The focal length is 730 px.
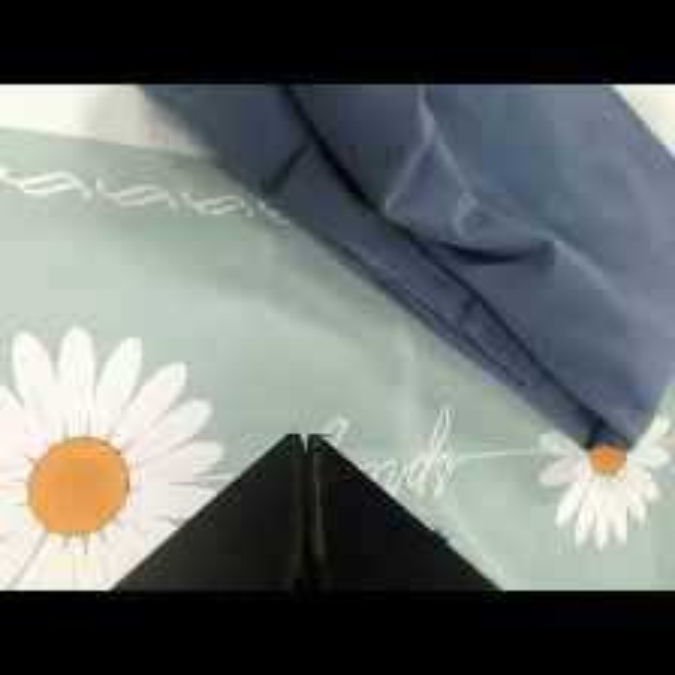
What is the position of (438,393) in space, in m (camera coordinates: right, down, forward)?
(0.064, 0.023, 0.372)

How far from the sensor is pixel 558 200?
1.333 ft

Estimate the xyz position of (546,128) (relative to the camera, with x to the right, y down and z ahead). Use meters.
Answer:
(0.128, -0.122, 0.400)

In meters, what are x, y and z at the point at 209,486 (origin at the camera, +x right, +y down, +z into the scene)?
(-0.045, 0.059, 0.309)

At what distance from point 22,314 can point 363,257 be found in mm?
156

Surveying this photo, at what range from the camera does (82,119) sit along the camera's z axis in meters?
0.278

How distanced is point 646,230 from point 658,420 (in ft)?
0.400

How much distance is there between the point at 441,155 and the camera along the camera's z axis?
1.119 feet

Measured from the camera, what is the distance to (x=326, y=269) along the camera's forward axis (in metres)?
0.336

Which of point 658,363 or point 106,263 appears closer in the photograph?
point 106,263

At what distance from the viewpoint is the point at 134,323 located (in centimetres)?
29.1

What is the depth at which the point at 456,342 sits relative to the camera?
37.8cm

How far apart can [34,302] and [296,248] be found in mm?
116

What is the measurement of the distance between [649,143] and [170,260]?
0.320m

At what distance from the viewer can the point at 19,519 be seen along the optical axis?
0.271 metres

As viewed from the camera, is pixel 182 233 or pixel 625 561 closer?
pixel 182 233

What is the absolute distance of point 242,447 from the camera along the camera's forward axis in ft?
1.039

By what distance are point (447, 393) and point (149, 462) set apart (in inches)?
6.29

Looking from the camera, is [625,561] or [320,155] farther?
[625,561]

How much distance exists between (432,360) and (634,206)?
0.179m

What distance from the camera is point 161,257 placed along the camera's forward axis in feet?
0.971
